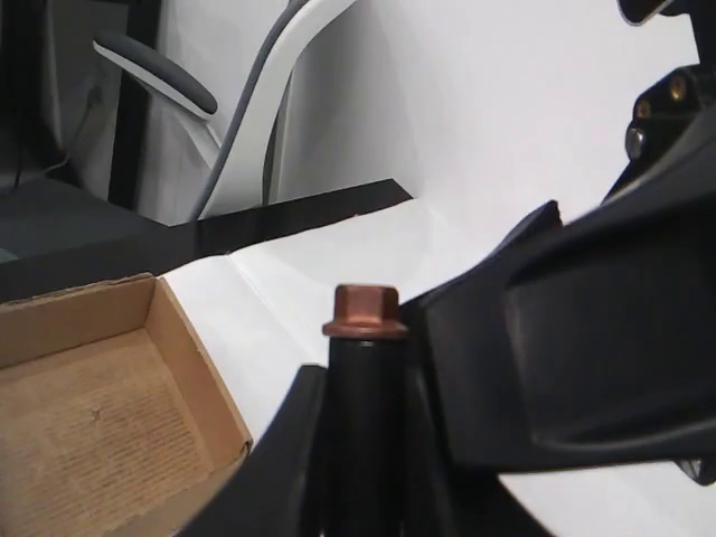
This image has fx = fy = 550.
Is the distance from the camera to the spot at (216, 245) greater than the distance to the copper bolt located at (361, 310)? Reply YES or NO. Answer: YES
Is the distance from the camera to the spot at (326, 415) greater than the distance to the spot at (592, 500)? Reply YES or NO. Answer: NO
Is the distance from the camera to the spot at (486, 509) greater than the distance to the upright sleeve located at (364, 421)? Reply YES or NO. Answer: NO
Is the distance from the camera to the spot at (243, 106) greater than the distance to the spot at (107, 103)? Reply YES or NO. Answer: NO
